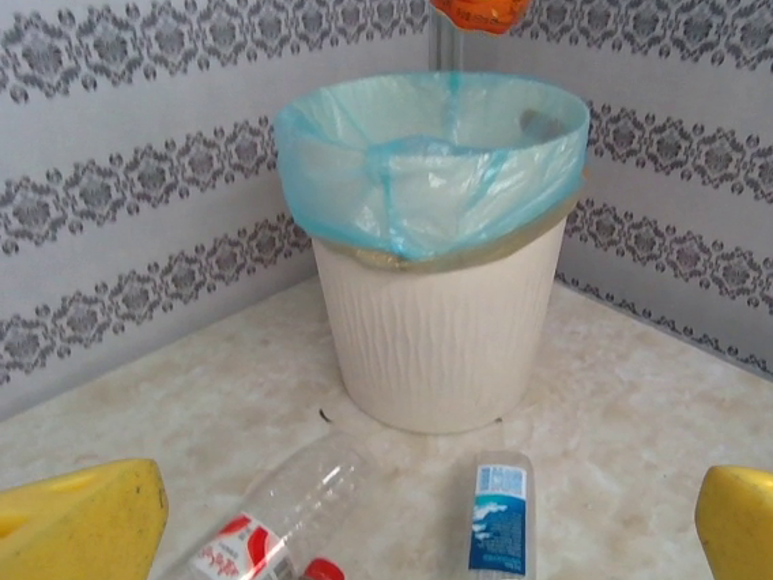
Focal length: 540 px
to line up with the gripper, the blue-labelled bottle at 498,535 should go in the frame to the left.
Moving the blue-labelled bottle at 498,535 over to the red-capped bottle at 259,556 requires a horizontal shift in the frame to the left.
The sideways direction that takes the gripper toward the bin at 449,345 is right.
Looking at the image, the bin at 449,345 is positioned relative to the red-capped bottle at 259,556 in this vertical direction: up.
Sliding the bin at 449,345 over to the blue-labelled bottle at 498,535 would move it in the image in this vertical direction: down.
